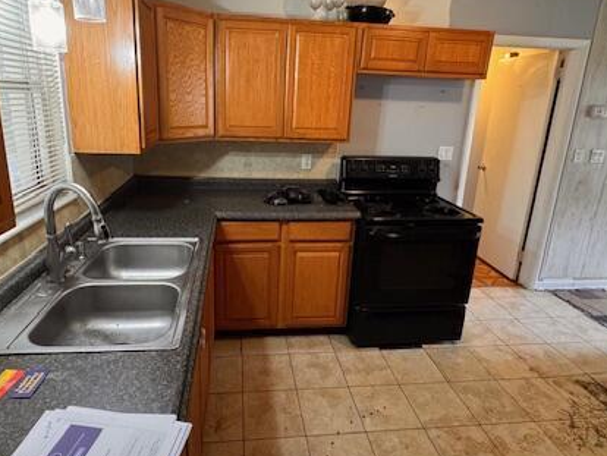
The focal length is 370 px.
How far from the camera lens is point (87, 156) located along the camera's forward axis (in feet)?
6.25

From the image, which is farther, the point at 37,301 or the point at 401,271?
the point at 401,271

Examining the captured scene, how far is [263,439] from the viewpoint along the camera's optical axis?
1.90 m

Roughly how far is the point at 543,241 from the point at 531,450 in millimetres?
1993

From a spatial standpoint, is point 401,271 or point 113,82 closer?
point 113,82

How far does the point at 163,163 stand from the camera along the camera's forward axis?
2706 mm

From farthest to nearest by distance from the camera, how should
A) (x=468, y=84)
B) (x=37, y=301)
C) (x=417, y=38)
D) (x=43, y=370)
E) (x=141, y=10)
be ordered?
(x=468, y=84), (x=417, y=38), (x=141, y=10), (x=37, y=301), (x=43, y=370)

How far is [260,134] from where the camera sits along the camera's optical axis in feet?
8.04

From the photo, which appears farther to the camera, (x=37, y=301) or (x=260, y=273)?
(x=260, y=273)

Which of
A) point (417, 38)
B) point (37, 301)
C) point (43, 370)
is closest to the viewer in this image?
point (43, 370)

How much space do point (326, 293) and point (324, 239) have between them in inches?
15.4

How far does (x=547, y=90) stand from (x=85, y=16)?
3448 mm

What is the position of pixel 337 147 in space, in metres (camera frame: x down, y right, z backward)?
(-0.64, 0.25, -2.90)

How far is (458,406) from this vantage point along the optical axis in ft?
7.26

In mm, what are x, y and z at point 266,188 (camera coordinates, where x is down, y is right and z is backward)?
(-322, -306, -2881)

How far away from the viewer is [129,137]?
1.75m

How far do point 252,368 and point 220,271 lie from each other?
0.62 m

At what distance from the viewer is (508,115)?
361cm

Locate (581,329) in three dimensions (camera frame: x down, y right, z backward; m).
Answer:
(0.73, 2.05, -3.05)

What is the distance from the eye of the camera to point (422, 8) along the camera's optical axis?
2674mm

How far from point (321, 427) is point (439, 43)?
240 cm

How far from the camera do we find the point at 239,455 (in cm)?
180

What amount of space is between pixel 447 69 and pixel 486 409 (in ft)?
6.78
